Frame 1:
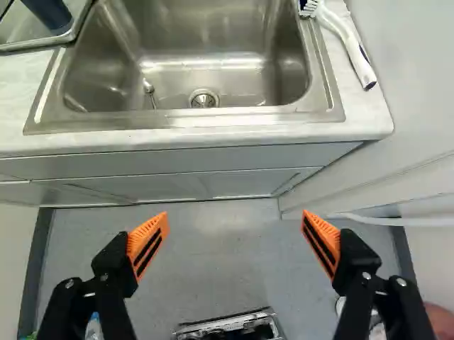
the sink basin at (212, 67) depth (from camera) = 0.63 metres
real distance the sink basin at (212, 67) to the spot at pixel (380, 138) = 0.58 metres
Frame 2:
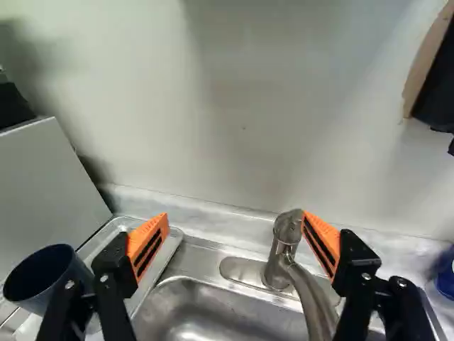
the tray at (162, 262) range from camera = 0.40 metres
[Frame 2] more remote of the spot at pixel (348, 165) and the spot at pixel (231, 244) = the spot at pixel (231, 244)
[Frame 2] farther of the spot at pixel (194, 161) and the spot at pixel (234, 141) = the spot at pixel (194, 161)
